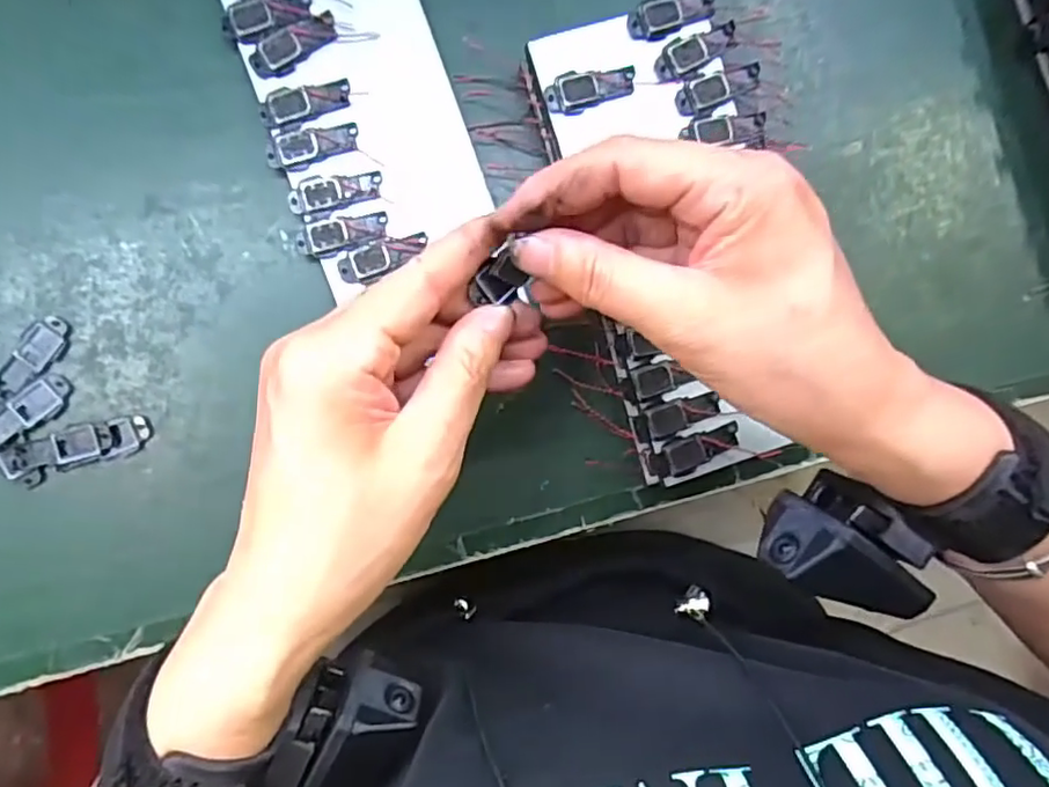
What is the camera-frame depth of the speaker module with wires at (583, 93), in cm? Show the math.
Edges: (544, 99), (634, 76)
Actual size across the line of sight ≈ 4.0 cm
Apparent size = √((634 - 544)² + (99 - 76)²) = 93 px
Focal length ≈ 700 px
Depth = focal length × actual size / apparent size = 700 × 4.0 / 93 = 30.1 cm
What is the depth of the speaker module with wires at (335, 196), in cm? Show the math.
Edges: (288, 201), (382, 181)
Actual size across the line of sight ≈ 4.2 cm
Apparent size = √((382 - 288)² + (201 - 181)²) = 96 px
Depth = focal length × actual size / apparent size = 700 × 4.2 / 96 = 30.6 cm
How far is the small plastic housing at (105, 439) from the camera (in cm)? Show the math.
Edges: (53, 451), (153, 430)
Actual size across the line of sight ≈ 4.4 cm
Apparent size = √((153 - 53)² + (451 - 430)²) = 102 px
Depth = focal length × actual size / apparent size = 700 × 4.4 / 102 = 30.2 cm
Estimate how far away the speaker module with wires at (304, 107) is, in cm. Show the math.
Edges: (260, 113), (350, 88)
Actual size across the line of sight ≈ 4.0 cm
Apparent size = √((350 - 260)² + (113 - 88)²) = 93 px
Depth = focal length × actual size / apparent size = 700 × 4.0 / 93 = 30.1 cm
